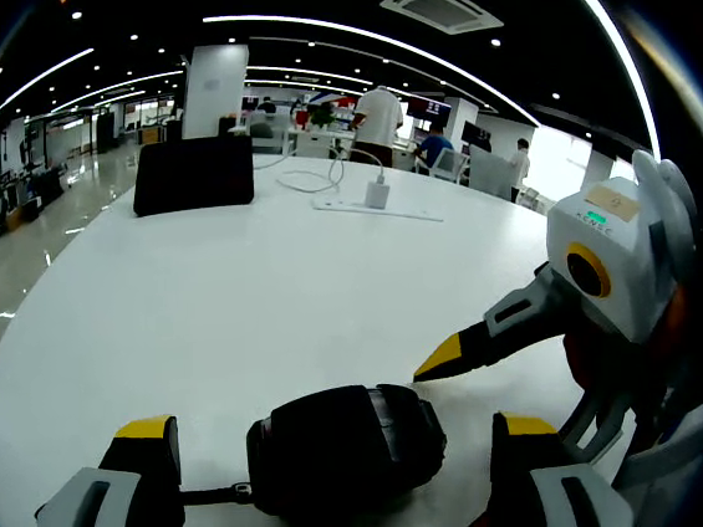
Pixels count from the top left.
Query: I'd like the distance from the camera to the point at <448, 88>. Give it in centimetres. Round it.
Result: 538 centimetres
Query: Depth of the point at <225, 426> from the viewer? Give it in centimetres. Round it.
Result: 13 centimetres
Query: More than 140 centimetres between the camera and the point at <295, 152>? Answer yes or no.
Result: yes
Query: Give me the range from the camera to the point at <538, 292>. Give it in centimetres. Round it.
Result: 14 centimetres
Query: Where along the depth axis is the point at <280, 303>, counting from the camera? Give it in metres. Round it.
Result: 0.24 metres
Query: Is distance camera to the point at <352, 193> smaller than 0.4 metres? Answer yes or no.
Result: no
